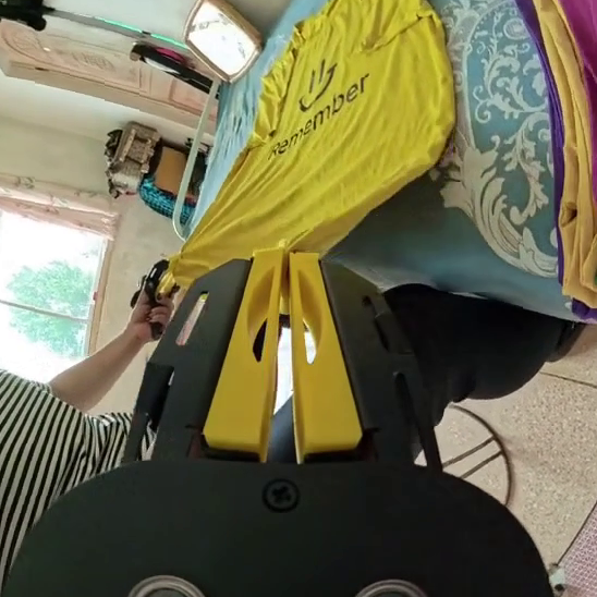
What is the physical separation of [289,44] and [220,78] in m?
0.807

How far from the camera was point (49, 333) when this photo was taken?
3.040 meters

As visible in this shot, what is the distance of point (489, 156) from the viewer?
249 millimetres

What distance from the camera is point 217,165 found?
49.02 inches

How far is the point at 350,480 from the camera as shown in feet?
0.170

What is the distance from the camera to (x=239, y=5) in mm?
919

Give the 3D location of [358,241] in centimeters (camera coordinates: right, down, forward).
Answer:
(8.4, -7.8, 41.3)

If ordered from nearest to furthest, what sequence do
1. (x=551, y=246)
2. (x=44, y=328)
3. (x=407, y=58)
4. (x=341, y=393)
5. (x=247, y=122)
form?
(x=341, y=393)
(x=551, y=246)
(x=407, y=58)
(x=247, y=122)
(x=44, y=328)

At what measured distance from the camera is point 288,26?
0.813m

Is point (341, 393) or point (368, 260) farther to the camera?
point (368, 260)

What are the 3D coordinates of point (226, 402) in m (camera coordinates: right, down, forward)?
(-0.017, 0.024, 0.068)

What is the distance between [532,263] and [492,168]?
0.099m

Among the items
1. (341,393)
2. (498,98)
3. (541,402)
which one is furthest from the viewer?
(541,402)

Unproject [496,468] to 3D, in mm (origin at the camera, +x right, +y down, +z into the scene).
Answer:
(539, 477, 671)

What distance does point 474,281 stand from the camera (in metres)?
0.295

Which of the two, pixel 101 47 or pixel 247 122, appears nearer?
pixel 247 122

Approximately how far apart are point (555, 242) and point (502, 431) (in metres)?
0.720

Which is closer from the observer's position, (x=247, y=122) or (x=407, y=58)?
(x=407, y=58)

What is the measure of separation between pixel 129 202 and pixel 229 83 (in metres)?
2.344

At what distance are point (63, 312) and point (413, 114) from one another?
13.527ft

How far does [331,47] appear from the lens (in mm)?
543

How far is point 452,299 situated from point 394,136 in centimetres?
22.4

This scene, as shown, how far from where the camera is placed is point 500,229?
0.237m
